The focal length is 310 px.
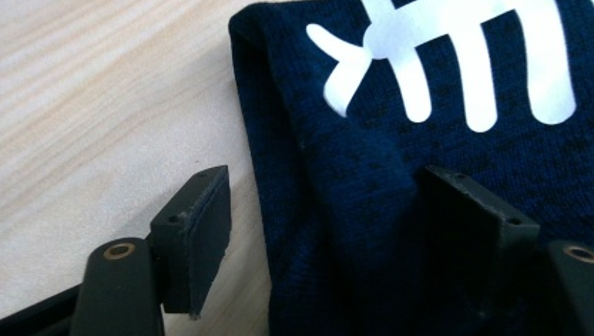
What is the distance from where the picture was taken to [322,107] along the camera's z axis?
9.3 centimetres

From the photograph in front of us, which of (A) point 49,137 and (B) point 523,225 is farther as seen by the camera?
(A) point 49,137

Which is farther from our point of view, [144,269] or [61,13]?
[61,13]

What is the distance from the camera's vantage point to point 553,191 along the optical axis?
99 millimetres

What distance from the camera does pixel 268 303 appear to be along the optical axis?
10.1cm

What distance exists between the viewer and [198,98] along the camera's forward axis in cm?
12.0

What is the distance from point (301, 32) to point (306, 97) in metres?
0.023

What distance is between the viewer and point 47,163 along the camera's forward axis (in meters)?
0.104

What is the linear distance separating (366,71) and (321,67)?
2.4 cm

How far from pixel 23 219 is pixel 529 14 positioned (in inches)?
7.22

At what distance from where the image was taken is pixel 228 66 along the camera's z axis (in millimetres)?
126

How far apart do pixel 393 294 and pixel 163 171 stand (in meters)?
0.085

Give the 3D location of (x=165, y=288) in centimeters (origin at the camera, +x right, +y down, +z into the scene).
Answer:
(-2.8, 2.5, 6.5)

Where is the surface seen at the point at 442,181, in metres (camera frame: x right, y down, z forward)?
(0.042, 0.004, 0.089)

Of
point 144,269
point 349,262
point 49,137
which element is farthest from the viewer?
point 49,137

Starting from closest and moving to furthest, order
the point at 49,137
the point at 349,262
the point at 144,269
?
the point at 144,269, the point at 349,262, the point at 49,137

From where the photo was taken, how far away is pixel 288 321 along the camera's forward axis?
0.085m

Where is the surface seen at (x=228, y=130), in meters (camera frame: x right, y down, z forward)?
(-0.026, -0.014, 0.119)

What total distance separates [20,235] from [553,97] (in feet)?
0.596

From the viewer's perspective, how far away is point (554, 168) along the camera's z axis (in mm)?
100

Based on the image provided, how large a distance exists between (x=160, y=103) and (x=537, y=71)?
0.449 ft

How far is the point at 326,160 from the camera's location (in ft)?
0.292

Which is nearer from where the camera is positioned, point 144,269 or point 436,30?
point 144,269
